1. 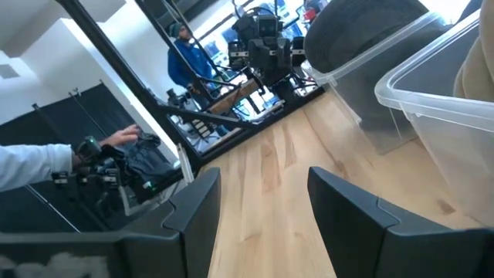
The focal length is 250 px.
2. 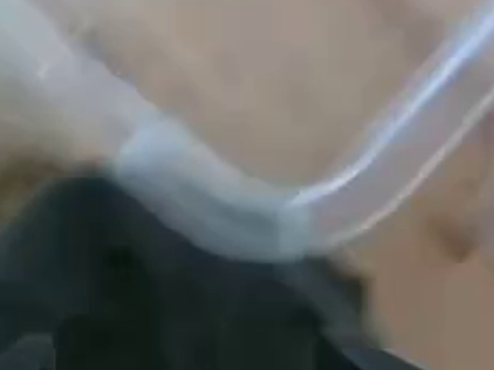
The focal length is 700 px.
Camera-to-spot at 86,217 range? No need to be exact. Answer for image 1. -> About 274 centimeters
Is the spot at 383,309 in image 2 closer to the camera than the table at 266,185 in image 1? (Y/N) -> Y
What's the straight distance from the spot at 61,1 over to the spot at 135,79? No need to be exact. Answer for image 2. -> About 5 centimeters
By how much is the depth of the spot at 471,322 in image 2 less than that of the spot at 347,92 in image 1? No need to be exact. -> 5 centimeters
